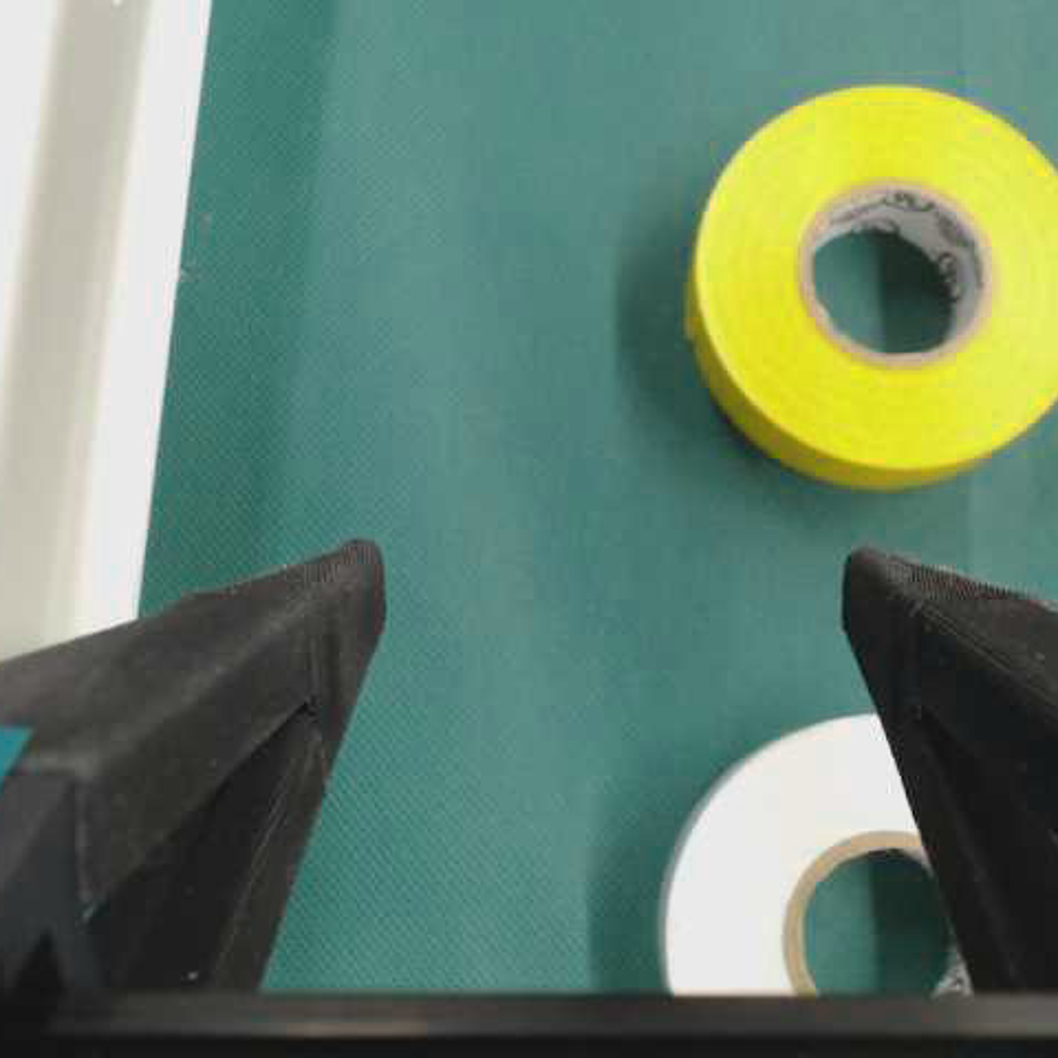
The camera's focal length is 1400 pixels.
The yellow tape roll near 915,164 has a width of 7.7 centimetres.
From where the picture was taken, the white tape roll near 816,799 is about 23.9 centimetres away.
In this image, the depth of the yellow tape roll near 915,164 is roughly 26.2 centimetres.
